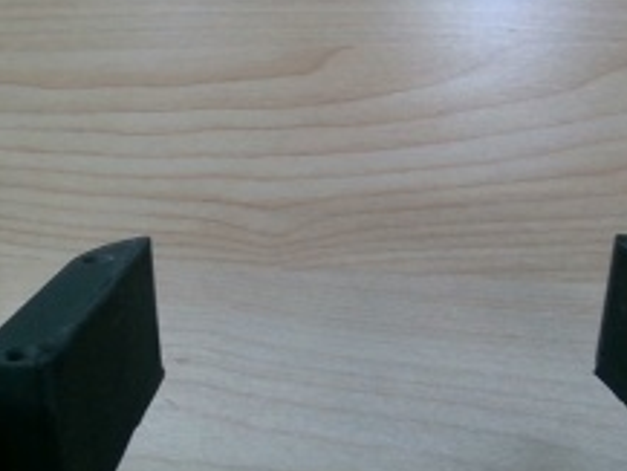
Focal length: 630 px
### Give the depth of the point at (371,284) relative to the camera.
I'd say 15.3cm.

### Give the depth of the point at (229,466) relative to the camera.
I'd say 13.2cm.

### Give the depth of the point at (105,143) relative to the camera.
I'd say 19.4cm.

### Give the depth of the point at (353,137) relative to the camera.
I'd say 18.1cm.

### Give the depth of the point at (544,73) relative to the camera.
I'd say 18.5cm.

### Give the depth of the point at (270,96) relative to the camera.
I'd say 19.6cm.

